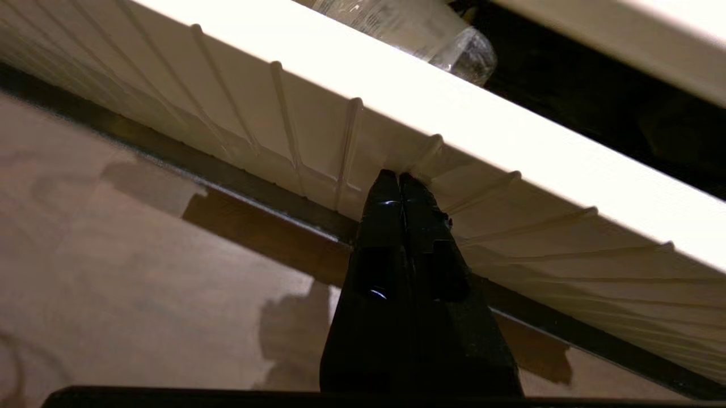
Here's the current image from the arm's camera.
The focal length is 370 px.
what is distance of the point at (181, 276) to the camera
Roughly 46.9 centimeters.

Distance of the point at (212, 327) from the lens?
Maybe 46.1 centimeters.

Length of the straight line joining the point at (279, 291) and the point at (19, 209)?
Around 35.1 centimeters, point to point.

camera to the point at (108, 204) distance pls
It's 47.8 centimeters away.

How far off is the point at (279, 291) from whoever took this picture?
47.6 centimeters from the camera.

